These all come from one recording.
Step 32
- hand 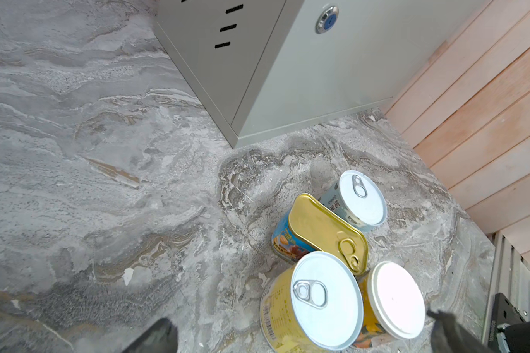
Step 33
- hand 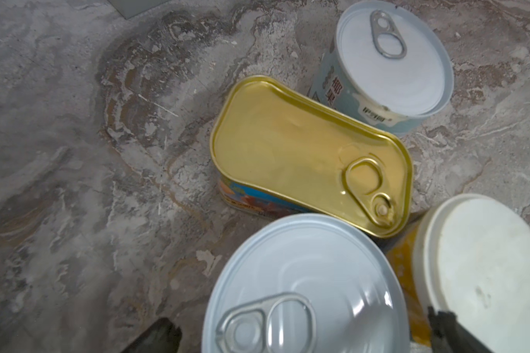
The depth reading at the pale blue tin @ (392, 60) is 14.8 cm.
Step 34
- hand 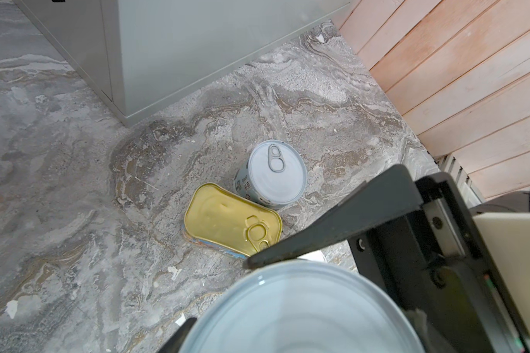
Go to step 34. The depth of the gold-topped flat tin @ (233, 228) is 27.1 cm.
